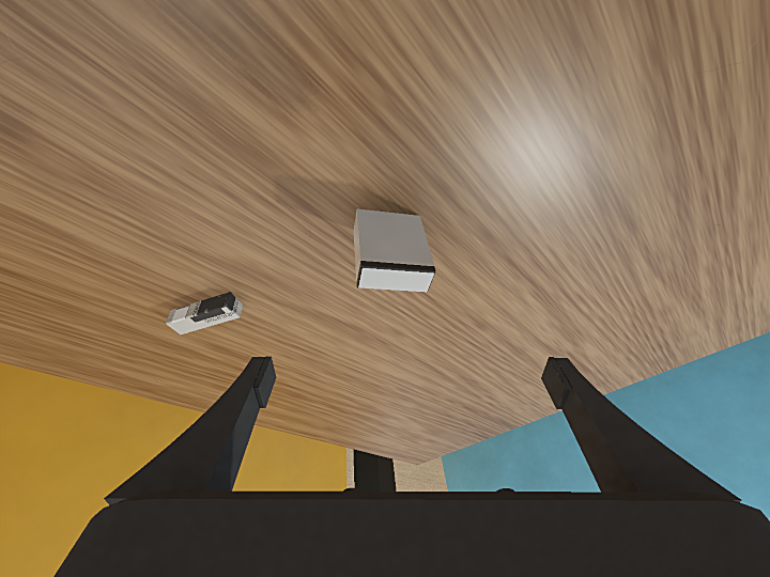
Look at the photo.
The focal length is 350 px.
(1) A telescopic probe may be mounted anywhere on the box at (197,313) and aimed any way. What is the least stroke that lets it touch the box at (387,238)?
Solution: 104 mm
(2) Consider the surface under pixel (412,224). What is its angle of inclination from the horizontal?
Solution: 90 deg
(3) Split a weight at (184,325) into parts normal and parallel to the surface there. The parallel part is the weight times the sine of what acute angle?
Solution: 1 deg
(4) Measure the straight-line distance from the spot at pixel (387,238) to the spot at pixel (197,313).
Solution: 151 mm
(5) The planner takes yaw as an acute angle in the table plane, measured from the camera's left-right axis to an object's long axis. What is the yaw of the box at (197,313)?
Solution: 17 deg
